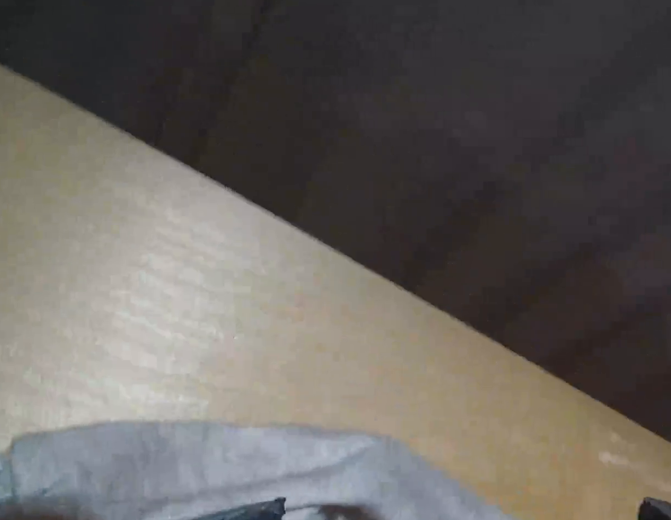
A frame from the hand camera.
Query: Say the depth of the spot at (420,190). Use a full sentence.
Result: The estimated depth of the spot at (420,190) from the camera is 90.6 centimeters.
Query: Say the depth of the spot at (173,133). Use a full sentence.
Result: The estimated depth of the spot at (173,133) from the camera is 95.9 centimeters.
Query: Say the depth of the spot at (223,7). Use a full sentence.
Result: The estimated depth of the spot at (223,7) from the camera is 77.4 centimeters.
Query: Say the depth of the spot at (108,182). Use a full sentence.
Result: The estimated depth of the spot at (108,182) from the camera is 28.2 centimeters.
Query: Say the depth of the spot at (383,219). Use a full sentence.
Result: The estimated depth of the spot at (383,219) from the camera is 97.2 centimeters.
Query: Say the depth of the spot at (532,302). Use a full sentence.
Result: The estimated depth of the spot at (532,302) from the camera is 102.0 centimeters.
